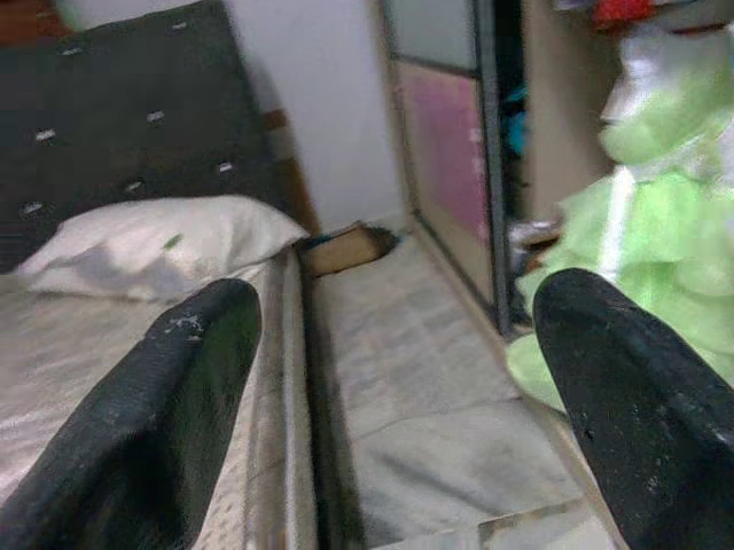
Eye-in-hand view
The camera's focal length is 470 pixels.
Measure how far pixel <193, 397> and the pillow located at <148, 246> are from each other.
Around 975mm.

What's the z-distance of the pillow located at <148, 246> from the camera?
943mm, roughly.

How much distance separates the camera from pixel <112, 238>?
It's roughly 944mm from the lens.

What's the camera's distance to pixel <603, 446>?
Roughly 77mm.

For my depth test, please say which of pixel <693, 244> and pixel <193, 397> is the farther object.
Probably pixel <693, 244>.

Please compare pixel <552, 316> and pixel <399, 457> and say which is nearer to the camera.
Pretty sure it's pixel <552, 316>.

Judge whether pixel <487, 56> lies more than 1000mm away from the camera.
No.

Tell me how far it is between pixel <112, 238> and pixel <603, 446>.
~1038mm

